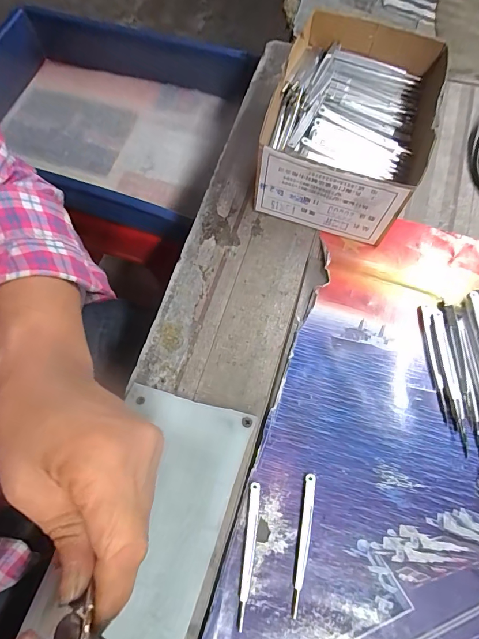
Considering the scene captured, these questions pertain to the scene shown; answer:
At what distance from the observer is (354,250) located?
32.9 centimetres

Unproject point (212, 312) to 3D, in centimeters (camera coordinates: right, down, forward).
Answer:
(-2.1, -0.4, 30.7)

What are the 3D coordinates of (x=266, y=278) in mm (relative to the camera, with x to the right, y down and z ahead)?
(23, -31, 319)

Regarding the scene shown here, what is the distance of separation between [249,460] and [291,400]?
53 mm

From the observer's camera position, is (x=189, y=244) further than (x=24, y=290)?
Yes

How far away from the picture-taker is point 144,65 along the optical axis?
0.600 m

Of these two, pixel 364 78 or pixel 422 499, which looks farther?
pixel 364 78

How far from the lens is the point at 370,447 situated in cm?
26.5

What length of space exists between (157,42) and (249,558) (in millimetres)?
635

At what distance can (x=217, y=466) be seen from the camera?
25.4 centimetres

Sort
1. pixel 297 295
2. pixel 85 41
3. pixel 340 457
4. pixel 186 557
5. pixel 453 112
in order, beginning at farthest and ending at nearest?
pixel 85 41 → pixel 453 112 → pixel 297 295 → pixel 340 457 → pixel 186 557

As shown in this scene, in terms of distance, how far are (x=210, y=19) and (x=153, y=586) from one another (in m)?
1.615

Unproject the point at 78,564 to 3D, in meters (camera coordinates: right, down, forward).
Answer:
(-0.070, 0.109, 0.162)

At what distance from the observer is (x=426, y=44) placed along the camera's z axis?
326 millimetres

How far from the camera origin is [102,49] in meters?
0.604

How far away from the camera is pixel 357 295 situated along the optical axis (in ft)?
1.016

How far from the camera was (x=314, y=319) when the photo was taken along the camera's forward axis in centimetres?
30.3

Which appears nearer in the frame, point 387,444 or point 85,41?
point 387,444

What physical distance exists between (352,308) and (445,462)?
13.2 centimetres

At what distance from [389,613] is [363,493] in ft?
0.234

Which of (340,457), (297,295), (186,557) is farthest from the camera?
(297,295)

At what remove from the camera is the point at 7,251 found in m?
0.257

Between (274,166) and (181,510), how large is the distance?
0.249 meters
